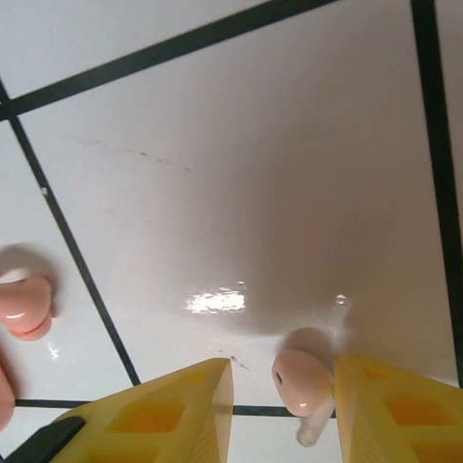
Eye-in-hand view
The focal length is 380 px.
**What is the Euclidean distance from the gripper fingertips to the loose earbud at pixel [303, 379], in centimetres?**
0.7

**how do i move the hand so it points straight at the tile at pixel [255, 145], left/right and up/down
I need it in centimetres. Positive means right and up.**
-0.6, +5.3

**Along the line the hand is pointing, how far ahead of the fingertips does the tile at pixel [255, 145] lie, in centimetres?**
1.5

